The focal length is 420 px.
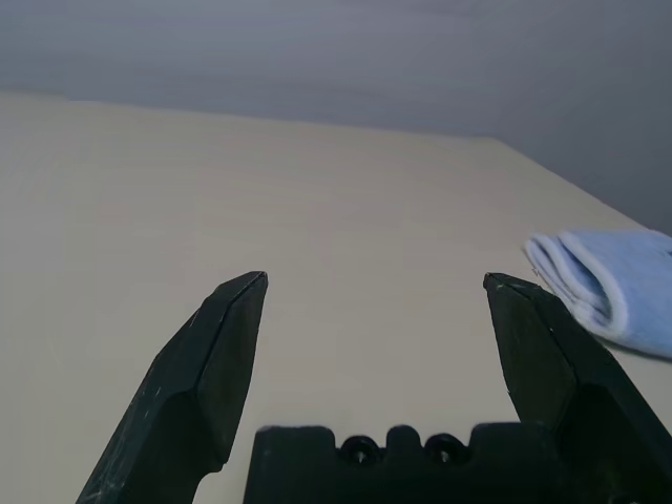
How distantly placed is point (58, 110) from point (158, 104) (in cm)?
17.0

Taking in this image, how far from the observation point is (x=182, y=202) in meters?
0.427

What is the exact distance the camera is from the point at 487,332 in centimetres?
27.9

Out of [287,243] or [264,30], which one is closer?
[287,243]

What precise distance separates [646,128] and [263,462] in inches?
39.85

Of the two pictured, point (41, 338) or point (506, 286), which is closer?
point (506, 286)

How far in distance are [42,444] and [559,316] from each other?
19.7 cm

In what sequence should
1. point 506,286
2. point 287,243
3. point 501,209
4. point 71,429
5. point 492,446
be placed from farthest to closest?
point 501,209 → point 287,243 → point 71,429 → point 506,286 → point 492,446

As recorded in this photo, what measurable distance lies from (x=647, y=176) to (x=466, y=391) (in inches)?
34.74

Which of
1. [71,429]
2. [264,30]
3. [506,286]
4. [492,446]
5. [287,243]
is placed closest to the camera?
[492,446]

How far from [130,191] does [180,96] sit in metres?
0.401

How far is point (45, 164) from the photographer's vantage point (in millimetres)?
483

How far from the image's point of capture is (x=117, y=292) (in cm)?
27.2

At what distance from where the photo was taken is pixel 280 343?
24.4 centimetres

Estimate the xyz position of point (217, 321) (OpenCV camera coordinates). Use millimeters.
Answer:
(-25, 15, 94)

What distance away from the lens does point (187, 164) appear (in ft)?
1.781

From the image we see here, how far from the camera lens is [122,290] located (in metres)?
0.274

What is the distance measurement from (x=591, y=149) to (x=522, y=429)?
93.6 cm

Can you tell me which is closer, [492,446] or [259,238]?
[492,446]

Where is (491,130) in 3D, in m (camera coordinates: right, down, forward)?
(0.314, -0.242, 0.804)

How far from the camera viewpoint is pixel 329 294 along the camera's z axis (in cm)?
29.9

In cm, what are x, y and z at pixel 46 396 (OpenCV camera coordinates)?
(-13.1, 6.5, 19.1)

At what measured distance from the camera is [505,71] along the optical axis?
0.757 metres
